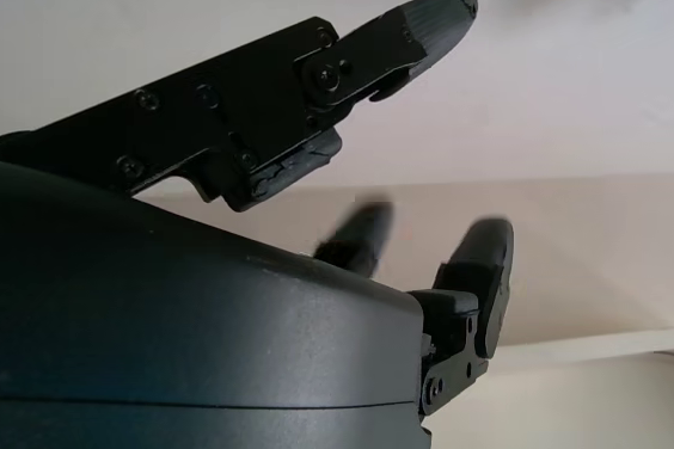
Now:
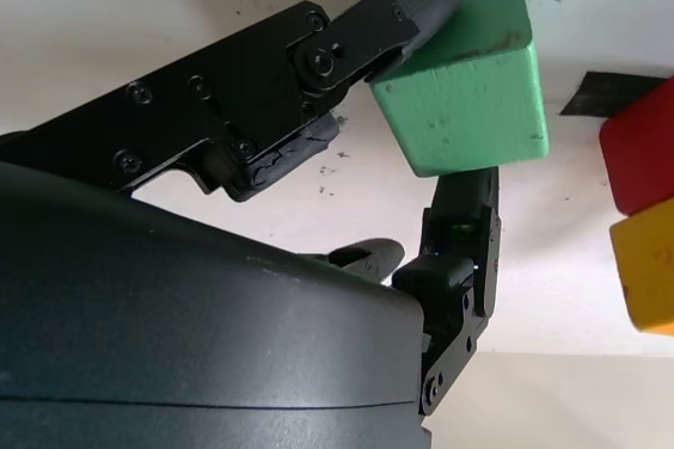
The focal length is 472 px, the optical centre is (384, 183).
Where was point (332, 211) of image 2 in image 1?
out of view
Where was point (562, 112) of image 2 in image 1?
out of view
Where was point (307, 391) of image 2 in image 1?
moved
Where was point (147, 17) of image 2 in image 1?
out of view
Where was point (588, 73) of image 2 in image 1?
out of view
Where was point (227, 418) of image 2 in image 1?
on the gripper
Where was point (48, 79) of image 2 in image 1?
out of view
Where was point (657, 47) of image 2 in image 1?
out of view
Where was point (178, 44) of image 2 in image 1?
out of view
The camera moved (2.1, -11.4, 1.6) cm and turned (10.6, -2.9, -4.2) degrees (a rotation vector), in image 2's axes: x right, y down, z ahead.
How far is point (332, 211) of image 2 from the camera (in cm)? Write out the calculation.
Same point in image 1: out of view, so can't triangulate
Depth ≈ 30.2 cm
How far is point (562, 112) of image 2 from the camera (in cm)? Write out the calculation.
Same point in image 1: out of view, so can't triangulate
Depth ≈ 21.4 cm
